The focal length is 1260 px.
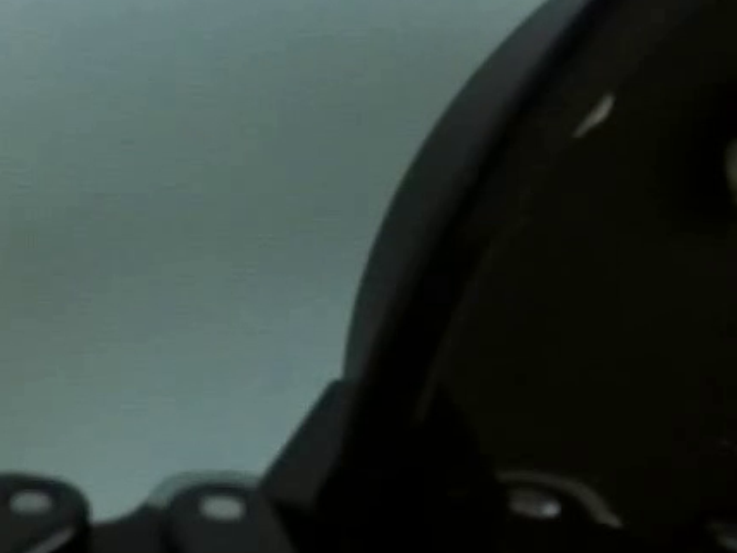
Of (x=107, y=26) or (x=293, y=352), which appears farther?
(x=293, y=352)

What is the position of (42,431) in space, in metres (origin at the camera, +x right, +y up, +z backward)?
(-0.064, -0.031, -0.243)

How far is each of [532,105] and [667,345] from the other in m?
0.091

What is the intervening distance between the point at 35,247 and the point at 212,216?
3.6 centimetres

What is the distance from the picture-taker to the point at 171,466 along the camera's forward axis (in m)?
0.262

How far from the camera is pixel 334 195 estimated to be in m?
0.257

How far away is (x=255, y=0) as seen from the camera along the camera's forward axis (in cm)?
23.2

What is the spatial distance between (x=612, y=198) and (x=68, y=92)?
93 millimetres

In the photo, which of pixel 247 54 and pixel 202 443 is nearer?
pixel 247 54

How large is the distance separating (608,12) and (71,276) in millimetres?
134

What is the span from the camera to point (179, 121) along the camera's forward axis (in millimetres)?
233

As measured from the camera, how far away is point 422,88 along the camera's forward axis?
0.847 feet

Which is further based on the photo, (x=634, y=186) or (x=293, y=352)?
(x=293, y=352)

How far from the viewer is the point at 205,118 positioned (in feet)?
0.773

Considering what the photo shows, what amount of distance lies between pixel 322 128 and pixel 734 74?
81mm

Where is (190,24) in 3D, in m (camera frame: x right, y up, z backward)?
(-0.032, 0.045, -0.227)

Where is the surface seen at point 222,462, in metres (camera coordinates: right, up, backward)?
(-0.031, -0.040, -0.268)

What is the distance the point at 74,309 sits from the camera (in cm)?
23.7

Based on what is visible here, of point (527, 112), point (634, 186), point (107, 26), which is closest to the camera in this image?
point (527, 112)

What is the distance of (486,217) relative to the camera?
128mm

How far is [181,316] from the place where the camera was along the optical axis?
24.9cm

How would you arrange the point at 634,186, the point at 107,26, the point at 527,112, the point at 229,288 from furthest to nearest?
the point at 229,288
the point at 107,26
the point at 634,186
the point at 527,112

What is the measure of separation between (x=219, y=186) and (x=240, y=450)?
6.1cm
